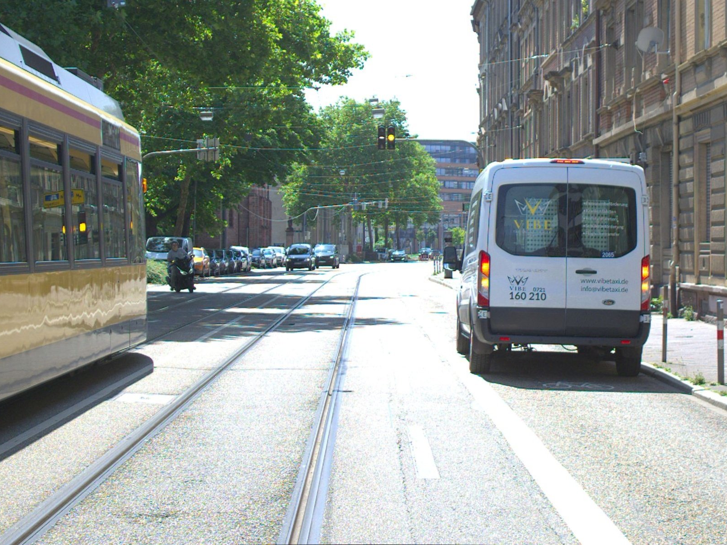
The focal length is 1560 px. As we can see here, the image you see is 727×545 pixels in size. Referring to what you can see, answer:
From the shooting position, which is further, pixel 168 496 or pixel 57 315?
pixel 57 315

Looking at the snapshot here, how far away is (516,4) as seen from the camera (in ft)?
234

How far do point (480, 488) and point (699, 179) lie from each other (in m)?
21.9

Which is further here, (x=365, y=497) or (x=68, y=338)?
(x=68, y=338)

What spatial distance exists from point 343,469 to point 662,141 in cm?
2511

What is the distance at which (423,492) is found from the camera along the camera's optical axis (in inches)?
386

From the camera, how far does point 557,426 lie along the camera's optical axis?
13.4 metres

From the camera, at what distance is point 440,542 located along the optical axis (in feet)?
26.5

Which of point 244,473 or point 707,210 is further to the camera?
point 707,210

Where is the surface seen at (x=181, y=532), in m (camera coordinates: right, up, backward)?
(-0.99, -1.40, -8.42)

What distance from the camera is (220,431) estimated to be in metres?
12.9

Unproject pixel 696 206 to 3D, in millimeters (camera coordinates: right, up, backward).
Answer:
(6638, 1306, -31077)

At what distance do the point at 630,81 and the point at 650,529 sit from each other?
31.7 metres

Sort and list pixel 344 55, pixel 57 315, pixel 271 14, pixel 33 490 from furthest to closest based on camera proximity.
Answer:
1. pixel 344 55
2. pixel 271 14
3. pixel 57 315
4. pixel 33 490

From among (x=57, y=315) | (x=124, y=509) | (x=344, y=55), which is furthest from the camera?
(x=344, y=55)

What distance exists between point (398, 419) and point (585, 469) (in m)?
3.15

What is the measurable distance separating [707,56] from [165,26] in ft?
58.2

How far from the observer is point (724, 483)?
10.4 metres

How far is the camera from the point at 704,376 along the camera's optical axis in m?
17.7

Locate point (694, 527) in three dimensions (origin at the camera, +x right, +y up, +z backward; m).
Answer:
(1.84, -1.41, -8.68)

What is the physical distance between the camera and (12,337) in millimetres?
11961

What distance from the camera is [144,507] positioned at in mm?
9173

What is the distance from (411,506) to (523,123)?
61239mm
